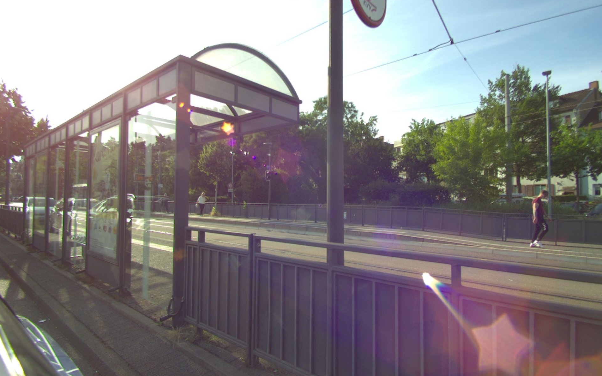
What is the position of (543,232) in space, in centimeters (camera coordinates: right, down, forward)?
(695, 124, 916)

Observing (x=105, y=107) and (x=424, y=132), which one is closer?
(x=105, y=107)

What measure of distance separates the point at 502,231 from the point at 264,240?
8.56 meters

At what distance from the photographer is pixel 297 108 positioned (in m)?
4.35

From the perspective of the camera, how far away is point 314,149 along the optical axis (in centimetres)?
2992

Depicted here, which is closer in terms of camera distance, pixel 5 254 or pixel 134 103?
pixel 134 103

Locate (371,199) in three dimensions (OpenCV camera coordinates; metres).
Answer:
(6.07, 0.99, 27.28)

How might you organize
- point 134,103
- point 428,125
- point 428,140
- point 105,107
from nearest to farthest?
point 134,103 < point 105,107 < point 428,140 < point 428,125

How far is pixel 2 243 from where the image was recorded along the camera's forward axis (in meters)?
8.82

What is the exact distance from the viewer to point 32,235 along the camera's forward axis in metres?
7.25

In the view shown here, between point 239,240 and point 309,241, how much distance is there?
8.55 feet

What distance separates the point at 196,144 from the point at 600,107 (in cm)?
5388

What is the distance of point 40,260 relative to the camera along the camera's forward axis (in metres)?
6.26

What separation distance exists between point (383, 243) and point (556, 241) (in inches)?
216

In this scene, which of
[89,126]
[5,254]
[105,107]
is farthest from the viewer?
[5,254]

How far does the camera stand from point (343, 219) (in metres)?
15.7

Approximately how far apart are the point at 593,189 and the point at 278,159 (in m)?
38.3

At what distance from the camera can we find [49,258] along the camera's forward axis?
21.0ft

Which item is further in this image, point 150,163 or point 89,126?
point 89,126

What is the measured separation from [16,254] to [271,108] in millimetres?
7263

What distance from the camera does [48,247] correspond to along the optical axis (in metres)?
6.57

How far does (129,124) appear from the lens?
13.1ft

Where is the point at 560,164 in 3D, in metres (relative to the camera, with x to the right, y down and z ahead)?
(16.02, -1.39, 19.70)
